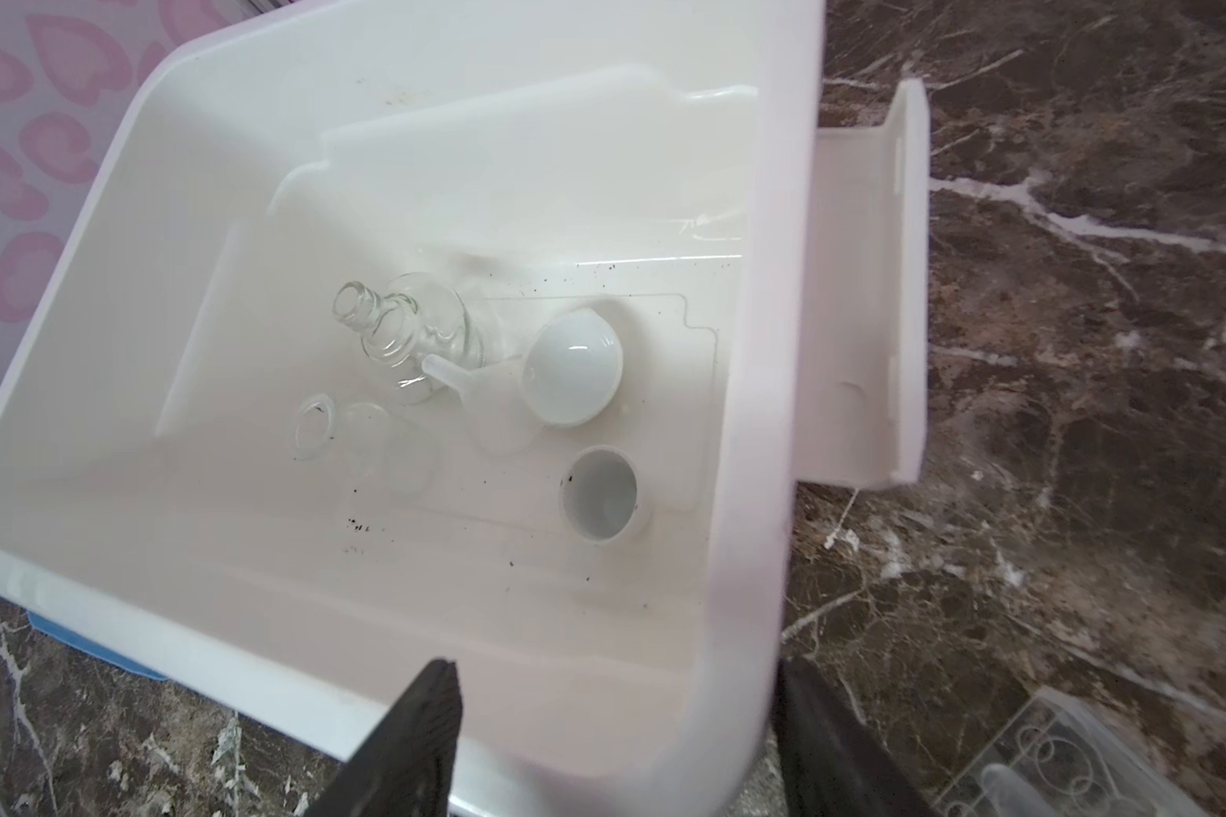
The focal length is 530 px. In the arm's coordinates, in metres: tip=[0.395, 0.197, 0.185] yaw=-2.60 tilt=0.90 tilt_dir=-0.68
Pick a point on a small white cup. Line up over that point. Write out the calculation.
Small white cup: at (592, 478)
Where the gripper would land: (751, 633)
Error right in the image ≈ -0.078 m
Error up in the image ≈ 0.072 m
Image right, in the arm's axes = (cos(yaw), sin(yaw)) = (cos(-2.60), sin(-2.60)) = (-0.857, -0.516)
Image up, in the arm's axes = (-sin(yaw), cos(yaw)) = (0.516, -0.857)
Move = error right × image right + error up × image up = -0.078 × (-0.857, -0.516) + 0.072 × (0.516, -0.857) = (0.104, -0.021) m
Goal = tip + move = (0.395, 0.197) + (0.104, -0.021) = (0.499, 0.176) m
Length of the move = √(0.104² + (-0.021)²) = 0.106 m
Lined up before the move (within 0.02 m)? 0.106 ≥ 0.02, so no
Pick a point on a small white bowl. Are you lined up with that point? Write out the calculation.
Small white bowl: at (571, 367)
Where the gripper would land: (751, 633)
Error right in the image ≈ -0.095 m
Error up in the image ≈ 0.137 m
Image right, in the arm's axes = (cos(yaw), sin(yaw)) = (cos(-2.60), sin(-2.60)) = (-0.857, -0.516)
Image up, in the arm's axes = (-sin(yaw), cos(yaw)) = (0.516, -0.857)
Move = error right × image right + error up × image up = -0.095 × (-0.857, -0.516) + 0.137 × (0.516, -0.857) = (0.152, -0.068) m
Goal = tip + move = (0.395, 0.197) + (0.152, -0.068) = (0.547, 0.129) m
Length of the move = √(0.152² + (-0.068)²) = 0.167 m
Lined up (within 0.02 m)? 0.167 ≥ 0.02, so no
